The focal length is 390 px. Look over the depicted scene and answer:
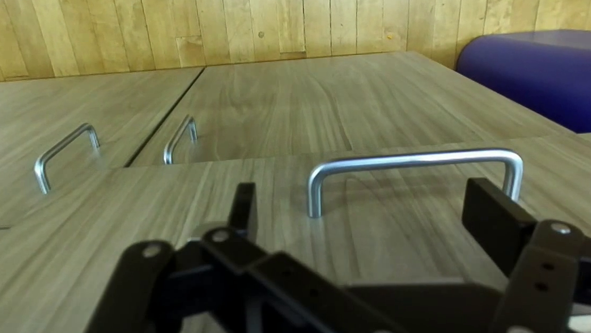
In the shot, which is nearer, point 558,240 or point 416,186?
point 558,240

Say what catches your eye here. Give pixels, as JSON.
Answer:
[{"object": "handle", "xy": [411, 161]}]

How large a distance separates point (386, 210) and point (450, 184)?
49mm

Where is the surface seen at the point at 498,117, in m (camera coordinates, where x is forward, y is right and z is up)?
(0.439, 0.226, 0.055)

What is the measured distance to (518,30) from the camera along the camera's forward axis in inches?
33.66

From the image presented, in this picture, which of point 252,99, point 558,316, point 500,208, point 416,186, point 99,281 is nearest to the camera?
point 558,316

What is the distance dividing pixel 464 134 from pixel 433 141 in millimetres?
36

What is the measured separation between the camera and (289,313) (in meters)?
0.084

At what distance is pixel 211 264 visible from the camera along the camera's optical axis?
0.112 meters

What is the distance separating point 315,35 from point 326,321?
2.677 feet

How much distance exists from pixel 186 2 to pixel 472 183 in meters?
0.784

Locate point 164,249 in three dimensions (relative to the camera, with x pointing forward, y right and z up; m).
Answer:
(0.110, -0.037, -0.023)

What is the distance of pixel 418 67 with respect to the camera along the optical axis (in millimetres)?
678

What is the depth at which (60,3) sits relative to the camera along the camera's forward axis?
2.593ft

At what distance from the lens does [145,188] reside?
24.9cm

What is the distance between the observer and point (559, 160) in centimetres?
24.9

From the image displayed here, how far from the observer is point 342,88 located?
58.8cm

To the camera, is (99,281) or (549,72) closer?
(99,281)
